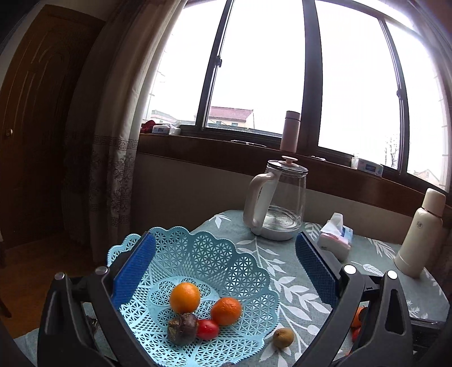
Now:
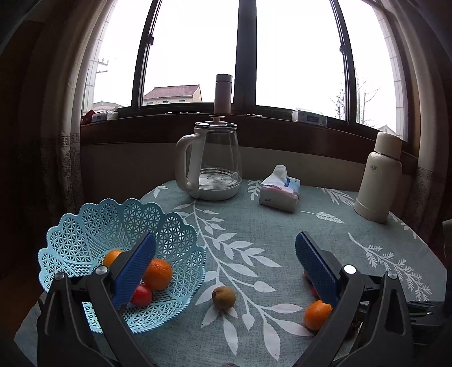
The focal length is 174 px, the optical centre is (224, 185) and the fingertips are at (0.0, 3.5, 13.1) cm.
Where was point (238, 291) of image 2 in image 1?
[294, 333]
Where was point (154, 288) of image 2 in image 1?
[220, 323]
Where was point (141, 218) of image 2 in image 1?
[212, 252]
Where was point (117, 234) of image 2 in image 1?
[182, 262]
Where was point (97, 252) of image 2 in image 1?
[158, 277]
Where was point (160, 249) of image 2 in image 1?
[226, 285]
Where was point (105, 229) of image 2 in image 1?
[170, 256]
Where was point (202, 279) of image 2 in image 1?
[274, 322]
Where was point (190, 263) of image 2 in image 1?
[259, 304]
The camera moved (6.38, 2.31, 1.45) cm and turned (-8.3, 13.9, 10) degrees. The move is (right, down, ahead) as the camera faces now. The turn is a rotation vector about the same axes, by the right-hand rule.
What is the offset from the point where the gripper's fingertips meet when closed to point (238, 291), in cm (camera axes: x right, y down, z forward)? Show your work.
In image 1: (294, 333)
Lens distortion: too large to triangulate
Depth ≈ 18.9 cm
Right of the camera ≈ 1.8 cm
Down from the camera ≈ 13.4 cm
Offset = (right, down, depth) - fingertips = (1.8, 13.4, 18.9) - (0.0, 3.5, 13.1) = (1.8, 9.9, 5.8) cm
Is that point where the fingertips would close? no
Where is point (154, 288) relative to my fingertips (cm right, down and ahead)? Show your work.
In image 1: (220, 323)
Lens distortion: too large to triangulate
Depth ≈ 16.3 cm
Right of the camera ≈ -8.1 cm
Down from the camera ≈ 11.9 cm
Offset = (right, down, depth) - fingertips = (-8.1, 11.9, 16.3) - (0.0, 3.5, 13.1) = (-8.1, 8.4, 3.2) cm
Is that point where the fingertips would close? no
